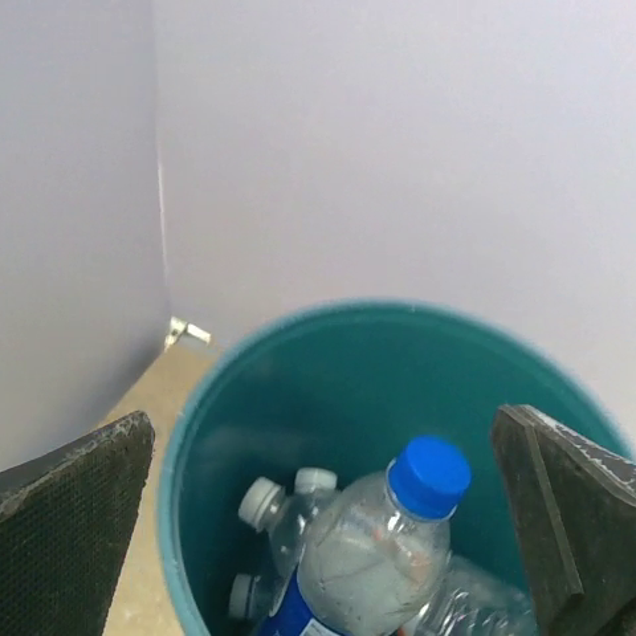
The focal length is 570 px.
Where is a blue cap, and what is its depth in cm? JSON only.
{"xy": [431, 473], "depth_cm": 22.7}
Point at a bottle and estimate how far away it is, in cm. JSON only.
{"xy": [369, 575], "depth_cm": 25.6}
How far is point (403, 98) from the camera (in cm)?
42.0
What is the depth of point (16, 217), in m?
0.399
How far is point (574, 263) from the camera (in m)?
0.450
